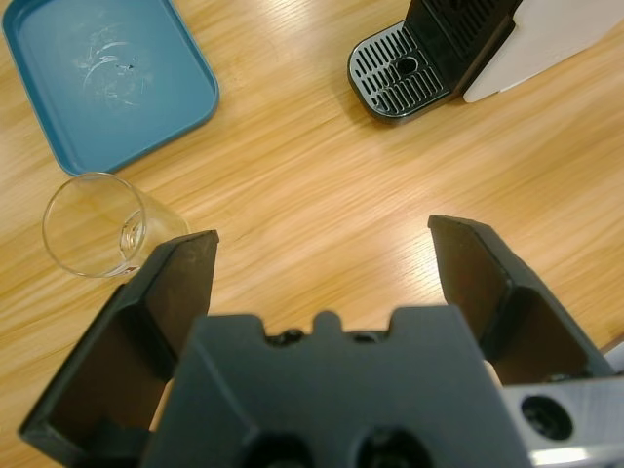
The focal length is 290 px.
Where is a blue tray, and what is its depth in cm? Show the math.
Location: (108, 79)
Opposite edges: (30, 101), (186, 29)
Apparent size = √((186 − 30)² + (101 − 29)²) = 172 px
True size ≈ 17.2 cm
Depth = focal length × true size / apparent size = 290 × 17.2 / 172 = 29.0 cm
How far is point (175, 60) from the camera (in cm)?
28.8
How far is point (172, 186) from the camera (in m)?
0.279
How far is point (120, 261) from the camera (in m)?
0.271
